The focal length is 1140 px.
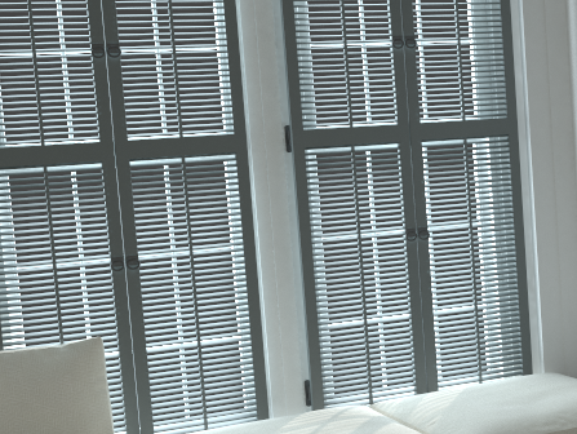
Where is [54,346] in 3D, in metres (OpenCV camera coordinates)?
(-0.72, 0.40, 3.63)

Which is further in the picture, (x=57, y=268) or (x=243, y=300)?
(x=243, y=300)

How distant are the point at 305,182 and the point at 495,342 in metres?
0.94

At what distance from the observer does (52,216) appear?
3664 millimetres

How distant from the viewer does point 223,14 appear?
150 inches

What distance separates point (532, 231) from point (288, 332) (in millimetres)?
1009

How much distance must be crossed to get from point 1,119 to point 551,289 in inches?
80.0

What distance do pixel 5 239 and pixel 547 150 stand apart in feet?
6.37

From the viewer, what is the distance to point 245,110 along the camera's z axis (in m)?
3.90

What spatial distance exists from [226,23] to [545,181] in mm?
1317

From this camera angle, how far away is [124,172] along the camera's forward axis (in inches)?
146

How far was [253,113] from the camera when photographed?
3901 millimetres

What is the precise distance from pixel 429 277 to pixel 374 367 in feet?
1.23

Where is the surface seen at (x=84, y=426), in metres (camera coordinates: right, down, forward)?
(-0.62, 0.64, 3.55)

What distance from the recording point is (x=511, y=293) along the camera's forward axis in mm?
4144

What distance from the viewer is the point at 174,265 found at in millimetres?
3884

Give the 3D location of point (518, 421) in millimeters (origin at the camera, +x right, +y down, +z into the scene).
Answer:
(699, 624, 3427)

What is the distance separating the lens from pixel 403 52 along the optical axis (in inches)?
157

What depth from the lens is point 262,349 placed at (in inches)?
152

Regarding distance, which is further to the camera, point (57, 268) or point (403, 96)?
point (403, 96)
